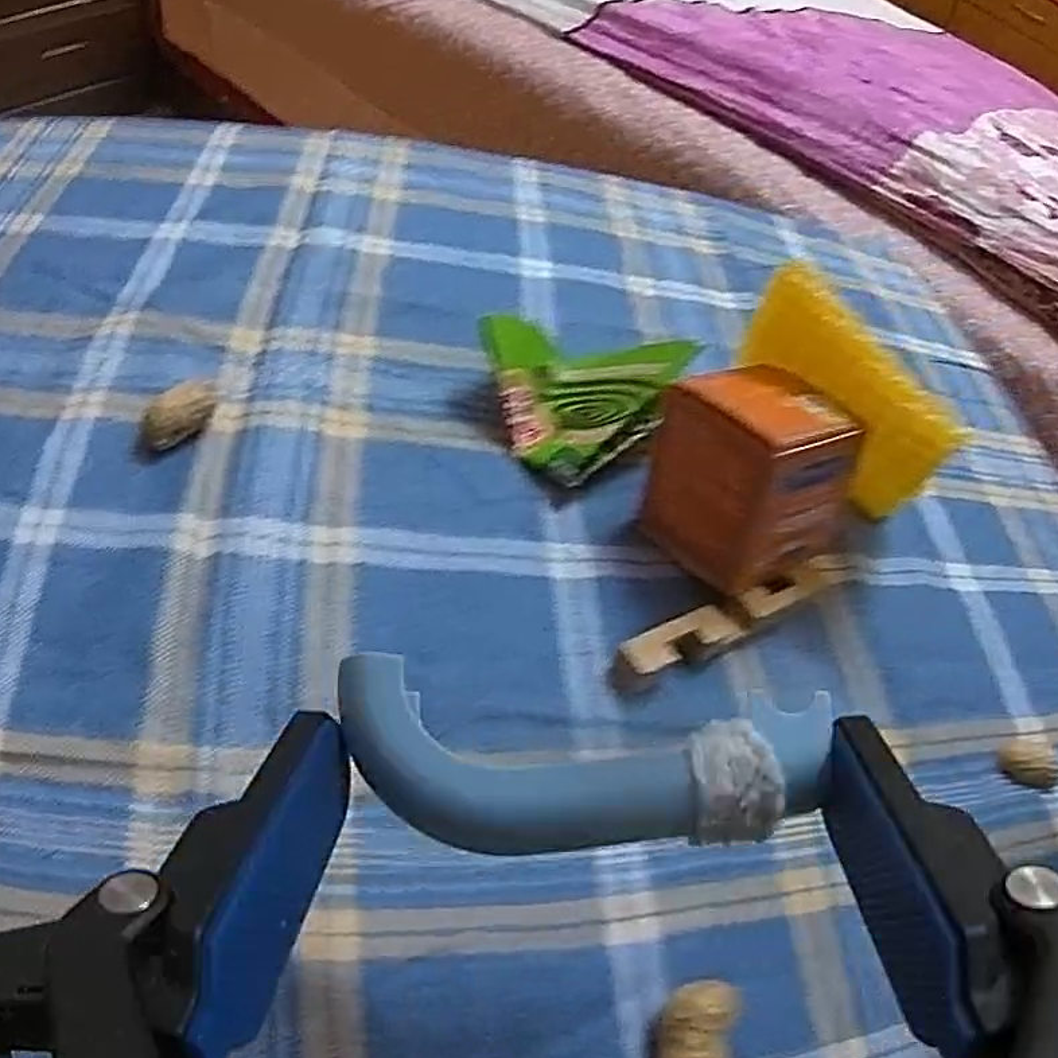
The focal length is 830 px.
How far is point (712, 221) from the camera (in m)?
0.420
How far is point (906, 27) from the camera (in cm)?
165.2
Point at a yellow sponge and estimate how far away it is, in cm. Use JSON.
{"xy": [806, 334], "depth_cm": 23.5}
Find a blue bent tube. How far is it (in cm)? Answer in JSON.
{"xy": [485, 808], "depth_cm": 10.3}
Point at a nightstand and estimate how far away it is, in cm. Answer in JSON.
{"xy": [45, 0], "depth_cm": 106.1}
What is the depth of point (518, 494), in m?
0.250
